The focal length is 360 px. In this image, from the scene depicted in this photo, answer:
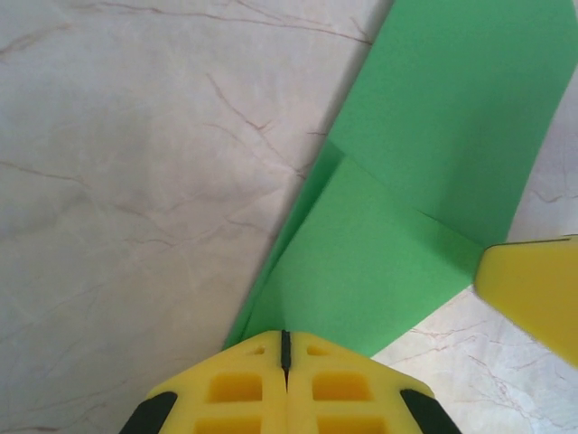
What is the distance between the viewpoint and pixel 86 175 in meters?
0.07

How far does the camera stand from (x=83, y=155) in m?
0.07

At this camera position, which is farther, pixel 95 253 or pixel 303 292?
pixel 303 292

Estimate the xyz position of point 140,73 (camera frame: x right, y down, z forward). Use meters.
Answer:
(-0.028, -0.028, 0.068)

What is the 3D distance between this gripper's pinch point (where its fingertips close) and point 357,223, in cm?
4.0

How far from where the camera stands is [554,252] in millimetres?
86

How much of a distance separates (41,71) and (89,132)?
0.039 feet

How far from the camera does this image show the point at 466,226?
0.426 ft

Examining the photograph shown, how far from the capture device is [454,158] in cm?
12.0

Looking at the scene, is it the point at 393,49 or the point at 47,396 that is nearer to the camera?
the point at 47,396

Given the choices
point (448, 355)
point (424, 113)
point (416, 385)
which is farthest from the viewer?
point (448, 355)

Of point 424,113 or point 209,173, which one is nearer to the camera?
point 209,173

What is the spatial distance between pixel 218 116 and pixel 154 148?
0.050ft

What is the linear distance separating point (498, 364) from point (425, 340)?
0.197 ft

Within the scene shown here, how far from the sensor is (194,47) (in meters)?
0.07

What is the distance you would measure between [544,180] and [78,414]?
18.4cm

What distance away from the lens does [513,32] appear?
12.5 cm

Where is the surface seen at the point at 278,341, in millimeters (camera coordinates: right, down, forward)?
(-1, 29, 83)

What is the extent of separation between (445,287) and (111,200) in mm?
113

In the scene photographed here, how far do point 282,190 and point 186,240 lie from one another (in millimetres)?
26

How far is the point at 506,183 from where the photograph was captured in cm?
13.8

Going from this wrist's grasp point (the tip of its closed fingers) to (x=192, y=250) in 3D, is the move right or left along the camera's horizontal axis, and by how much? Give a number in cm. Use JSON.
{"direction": "left", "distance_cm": 2.1}

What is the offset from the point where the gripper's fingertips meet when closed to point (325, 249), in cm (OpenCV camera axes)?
(1.1, -2.7, 0.5)

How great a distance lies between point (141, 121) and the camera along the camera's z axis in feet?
0.23

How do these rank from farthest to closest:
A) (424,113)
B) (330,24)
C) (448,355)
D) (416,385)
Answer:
(448,355) > (424,113) > (330,24) > (416,385)

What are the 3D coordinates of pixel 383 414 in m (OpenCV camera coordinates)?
(0.016, 0.032, 0.057)

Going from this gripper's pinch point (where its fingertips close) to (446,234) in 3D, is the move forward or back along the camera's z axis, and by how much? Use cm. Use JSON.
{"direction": "forward", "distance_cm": 3.1}
